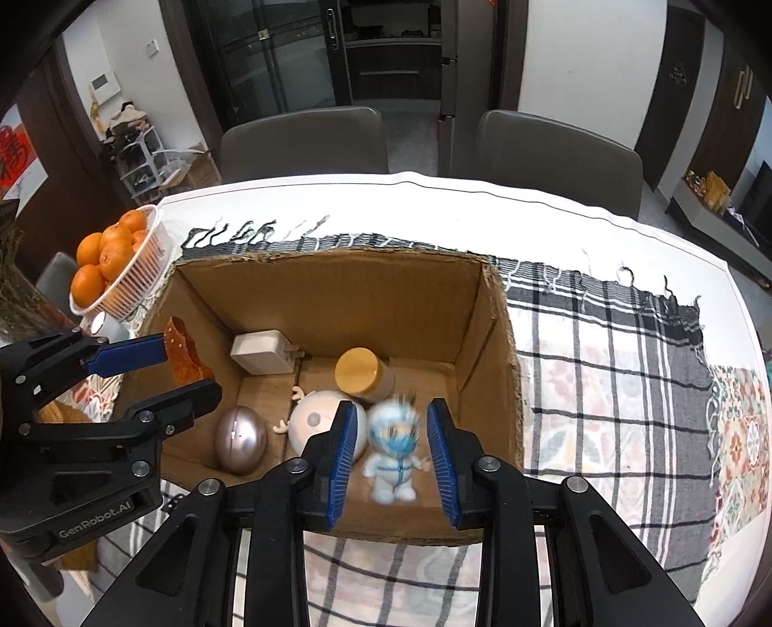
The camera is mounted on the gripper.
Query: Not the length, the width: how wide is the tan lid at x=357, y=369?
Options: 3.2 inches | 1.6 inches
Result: 1.6 inches
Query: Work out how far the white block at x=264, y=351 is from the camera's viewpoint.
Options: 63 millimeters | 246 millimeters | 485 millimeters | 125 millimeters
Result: 246 millimeters
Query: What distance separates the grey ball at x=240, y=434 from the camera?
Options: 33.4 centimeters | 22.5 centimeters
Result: 22.5 centimeters
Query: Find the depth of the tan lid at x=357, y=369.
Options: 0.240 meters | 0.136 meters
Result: 0.240 meters
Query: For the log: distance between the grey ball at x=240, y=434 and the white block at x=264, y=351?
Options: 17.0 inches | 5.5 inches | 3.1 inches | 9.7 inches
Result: 3.1 inches
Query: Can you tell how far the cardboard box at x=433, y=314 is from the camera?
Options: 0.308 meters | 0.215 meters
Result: 0.215 meters
